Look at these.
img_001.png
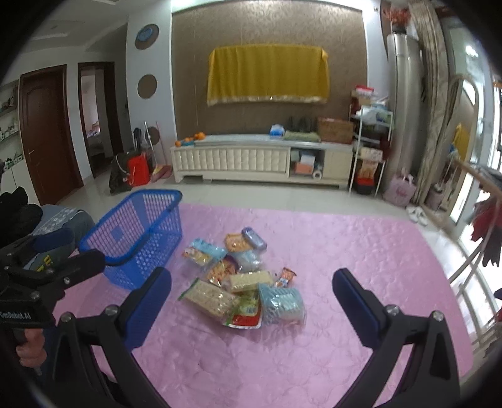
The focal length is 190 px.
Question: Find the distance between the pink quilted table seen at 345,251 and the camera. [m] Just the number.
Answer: 0.43

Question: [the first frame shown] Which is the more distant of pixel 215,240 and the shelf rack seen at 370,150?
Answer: shelf rack seen at 370,150

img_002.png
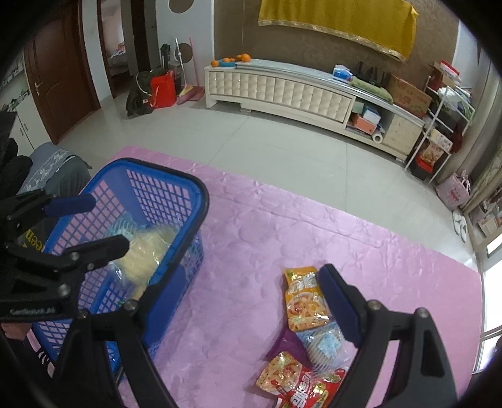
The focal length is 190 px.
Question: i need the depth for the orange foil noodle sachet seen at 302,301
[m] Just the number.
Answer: 0.23

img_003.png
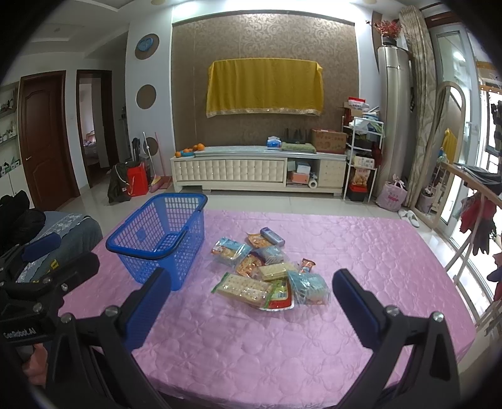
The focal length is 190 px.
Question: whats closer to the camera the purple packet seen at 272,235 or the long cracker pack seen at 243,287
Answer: long cracker pack

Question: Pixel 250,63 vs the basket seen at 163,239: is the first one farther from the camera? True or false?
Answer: True

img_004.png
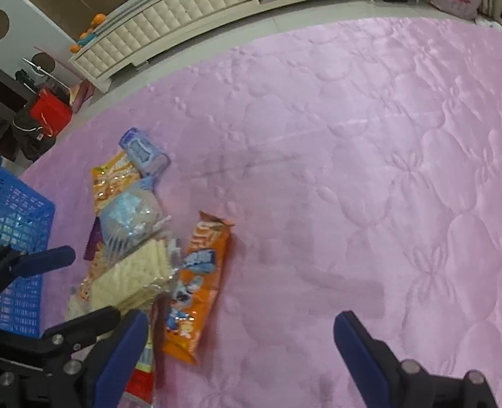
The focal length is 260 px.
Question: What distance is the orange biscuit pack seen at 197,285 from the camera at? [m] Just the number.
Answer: 0.17

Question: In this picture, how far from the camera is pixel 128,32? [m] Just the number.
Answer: 1.10

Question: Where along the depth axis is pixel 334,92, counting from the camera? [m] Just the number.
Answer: 0.21

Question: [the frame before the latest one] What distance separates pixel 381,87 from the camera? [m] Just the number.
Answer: 1.22

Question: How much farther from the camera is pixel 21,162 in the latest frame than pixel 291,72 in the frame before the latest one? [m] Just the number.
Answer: 0.37

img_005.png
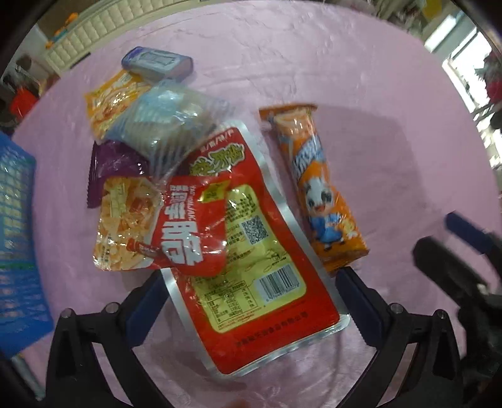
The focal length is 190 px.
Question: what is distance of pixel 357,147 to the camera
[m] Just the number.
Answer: 0.10

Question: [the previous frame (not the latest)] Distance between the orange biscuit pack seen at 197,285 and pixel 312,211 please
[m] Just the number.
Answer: 0.09

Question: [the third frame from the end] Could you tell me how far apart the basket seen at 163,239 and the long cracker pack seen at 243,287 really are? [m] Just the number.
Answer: 0.30

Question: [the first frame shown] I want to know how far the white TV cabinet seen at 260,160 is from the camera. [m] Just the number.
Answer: 1.60

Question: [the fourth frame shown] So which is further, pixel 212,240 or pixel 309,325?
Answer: pixel 212,240

